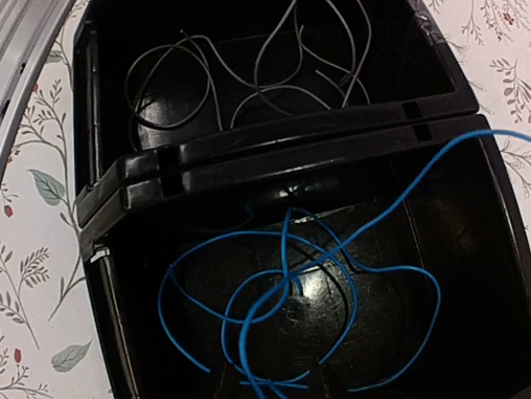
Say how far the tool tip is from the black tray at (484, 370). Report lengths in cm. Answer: 10.7 centimetres
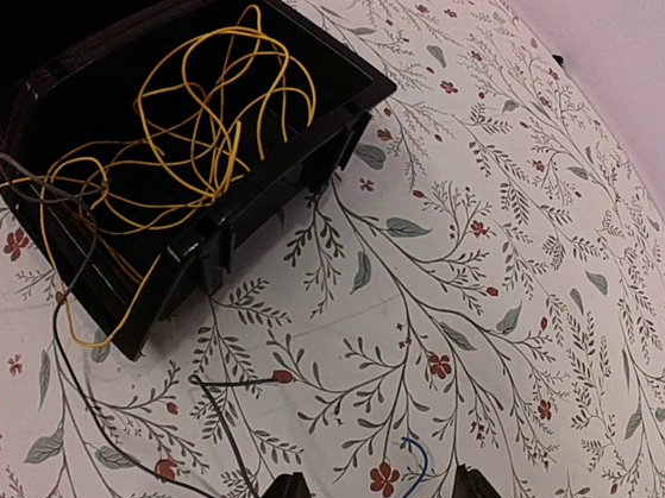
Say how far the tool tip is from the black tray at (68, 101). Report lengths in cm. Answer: 20.7 centimetres
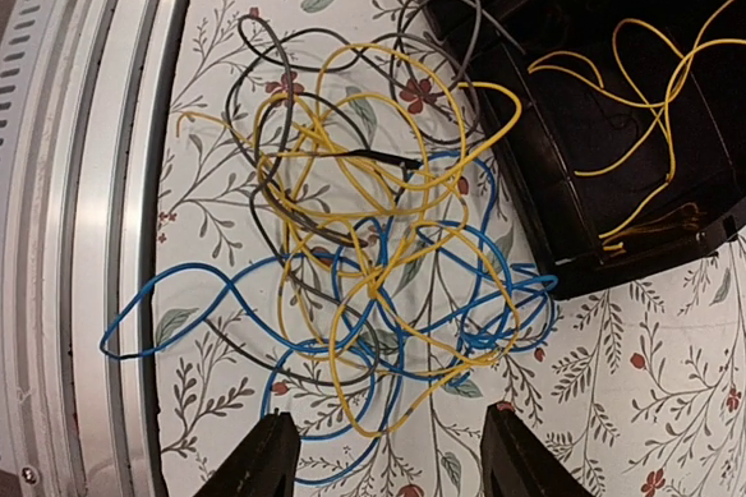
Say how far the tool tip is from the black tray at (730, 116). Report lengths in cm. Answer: 25.7 centimetres
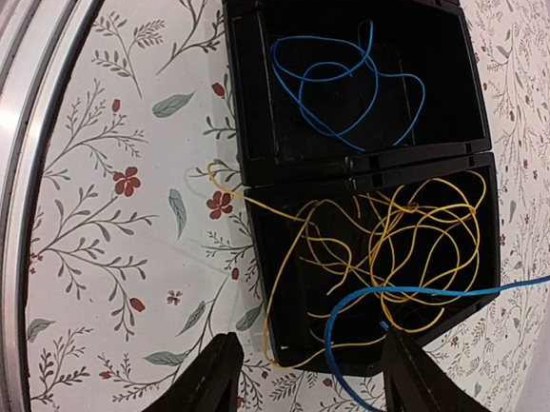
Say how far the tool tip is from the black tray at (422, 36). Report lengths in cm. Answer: 25.6 centimetres
